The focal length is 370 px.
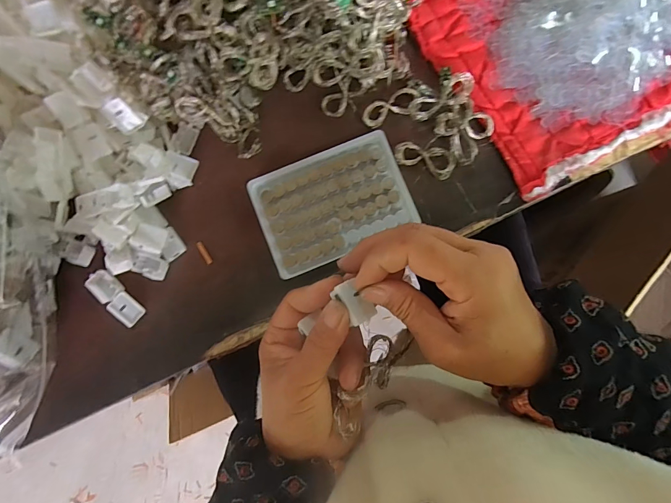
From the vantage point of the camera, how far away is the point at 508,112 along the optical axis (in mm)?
327

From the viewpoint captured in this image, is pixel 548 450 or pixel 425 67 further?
pixel 425 67

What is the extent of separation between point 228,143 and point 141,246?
11.9 centimetres

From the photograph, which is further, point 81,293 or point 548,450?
point 81,293

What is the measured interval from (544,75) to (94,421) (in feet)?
4.111

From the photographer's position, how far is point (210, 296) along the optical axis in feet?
1.088

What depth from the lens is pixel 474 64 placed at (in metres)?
0.331

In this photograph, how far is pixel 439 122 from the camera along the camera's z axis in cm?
32.2

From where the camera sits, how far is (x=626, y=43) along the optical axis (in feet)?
1.027

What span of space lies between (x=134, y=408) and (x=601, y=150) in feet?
3.908

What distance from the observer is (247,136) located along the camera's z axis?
1.118 ft

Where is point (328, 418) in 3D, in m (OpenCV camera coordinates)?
(-0.004, 0.106, 0.236)

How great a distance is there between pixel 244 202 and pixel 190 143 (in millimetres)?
75

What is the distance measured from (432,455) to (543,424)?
0.069 metres

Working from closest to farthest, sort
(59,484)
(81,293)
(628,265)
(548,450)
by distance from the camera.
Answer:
(548,450) < (81,293) < (628,265) < (59,484)

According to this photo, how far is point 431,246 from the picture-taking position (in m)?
0.193

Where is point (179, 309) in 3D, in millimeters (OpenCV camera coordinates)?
(-140, 52, 333)

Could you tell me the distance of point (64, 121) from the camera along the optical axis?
29.8 cm

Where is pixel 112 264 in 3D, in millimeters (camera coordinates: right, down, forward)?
(-188, 11, 313)

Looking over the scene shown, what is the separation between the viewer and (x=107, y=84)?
29.4 centimetres

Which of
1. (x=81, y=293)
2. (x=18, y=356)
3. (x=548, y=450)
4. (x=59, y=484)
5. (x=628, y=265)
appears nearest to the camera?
(x=548, y=450)

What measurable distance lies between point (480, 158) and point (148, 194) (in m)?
0.292
